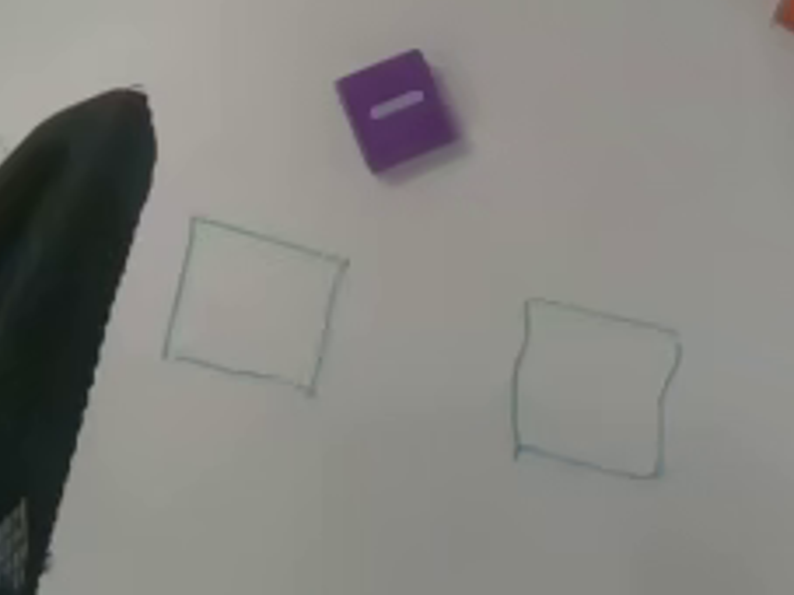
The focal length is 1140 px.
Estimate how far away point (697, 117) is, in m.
0.374
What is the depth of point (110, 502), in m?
0.354
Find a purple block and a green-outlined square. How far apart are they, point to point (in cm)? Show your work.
Purple block: at (393, 99), depth: about 35.9 cm
Green-outlined square: at (260, 281), depth: about 36.5 cm
Difference in the image plane: about 7.2 cm
Depth difference = 36.5 - 35.9 = 0.6 cm
Total distance = sqrt(difference in the image plane^2 + depth difference^2) = sqrt(7.2^2 + 0.6^2) = 7.2 cm
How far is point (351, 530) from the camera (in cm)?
35.2
